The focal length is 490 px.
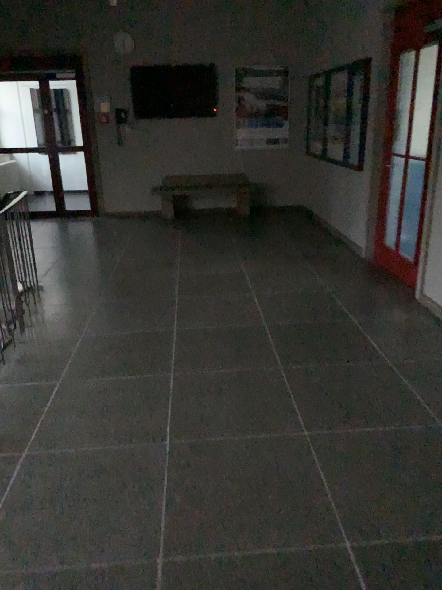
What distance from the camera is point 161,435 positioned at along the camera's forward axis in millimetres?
2447

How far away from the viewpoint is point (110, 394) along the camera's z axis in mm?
2830

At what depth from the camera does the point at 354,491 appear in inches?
80.4

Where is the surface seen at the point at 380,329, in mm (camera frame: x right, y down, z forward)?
(1155, 296, 3533)

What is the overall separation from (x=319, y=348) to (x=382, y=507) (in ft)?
4.63

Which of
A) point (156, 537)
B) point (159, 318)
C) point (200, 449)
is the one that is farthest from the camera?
point (159, 318)

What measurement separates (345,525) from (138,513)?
82cm

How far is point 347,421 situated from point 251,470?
2.03ft

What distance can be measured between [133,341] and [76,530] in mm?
1692

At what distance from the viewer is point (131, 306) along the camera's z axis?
4.11m

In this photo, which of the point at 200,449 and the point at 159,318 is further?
the point at 159,318

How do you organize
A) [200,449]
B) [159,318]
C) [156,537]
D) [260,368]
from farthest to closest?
[159,318]
[260,368]
[200,449]
[156,537]

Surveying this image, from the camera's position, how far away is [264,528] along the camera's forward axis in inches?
74.0

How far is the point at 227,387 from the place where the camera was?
2.86 m

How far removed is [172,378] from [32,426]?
2.73 feet

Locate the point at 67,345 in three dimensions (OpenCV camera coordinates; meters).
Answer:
(-1.08, 0.40, 3.45)

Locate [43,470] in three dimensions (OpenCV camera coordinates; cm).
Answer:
(-81, 83, 223)

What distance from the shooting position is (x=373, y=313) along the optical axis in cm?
381

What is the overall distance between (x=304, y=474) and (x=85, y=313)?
2449 millimetres

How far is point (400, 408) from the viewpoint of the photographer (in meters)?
2.61

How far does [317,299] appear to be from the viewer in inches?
161
